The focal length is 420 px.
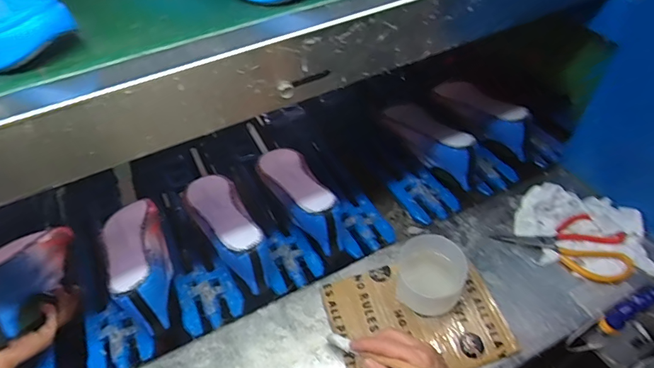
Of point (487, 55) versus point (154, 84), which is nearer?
point (154, 84)

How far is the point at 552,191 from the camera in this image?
70.9cm

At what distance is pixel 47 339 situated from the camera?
23.83 inches

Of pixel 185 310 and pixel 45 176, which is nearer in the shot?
pixel 45 176

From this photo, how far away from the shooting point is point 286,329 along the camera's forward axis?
23.72 inches

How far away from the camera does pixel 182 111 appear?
1.282 ft

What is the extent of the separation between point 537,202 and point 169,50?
1.989 ft

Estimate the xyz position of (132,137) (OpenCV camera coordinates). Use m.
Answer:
(-0.178, -0.043, 0.387)

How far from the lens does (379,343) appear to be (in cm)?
51.5

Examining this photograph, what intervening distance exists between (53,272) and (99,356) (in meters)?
0.146

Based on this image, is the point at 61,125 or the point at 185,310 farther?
the point at 185,310

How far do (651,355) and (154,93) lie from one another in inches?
29.51

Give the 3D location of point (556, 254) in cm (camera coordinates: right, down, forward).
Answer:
(36.1, 11.1, 66.6)

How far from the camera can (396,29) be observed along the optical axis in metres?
0.444

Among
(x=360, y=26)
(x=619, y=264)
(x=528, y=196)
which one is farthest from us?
(x=528, y=196)

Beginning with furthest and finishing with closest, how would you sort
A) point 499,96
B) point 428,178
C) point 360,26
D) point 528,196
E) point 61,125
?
point 499,96 > point 428,178 > point 528,196 > point 360,26 > point 61,125

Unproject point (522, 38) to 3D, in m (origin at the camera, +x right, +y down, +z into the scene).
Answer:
(0.353, -0.262, 0.762)

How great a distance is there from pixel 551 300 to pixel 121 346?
2.114 feet

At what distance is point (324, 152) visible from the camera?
0.889 meters

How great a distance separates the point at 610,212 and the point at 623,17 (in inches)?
12.84

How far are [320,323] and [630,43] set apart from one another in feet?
1.930

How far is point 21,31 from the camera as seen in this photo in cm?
35.8

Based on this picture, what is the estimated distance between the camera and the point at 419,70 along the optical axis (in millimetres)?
934
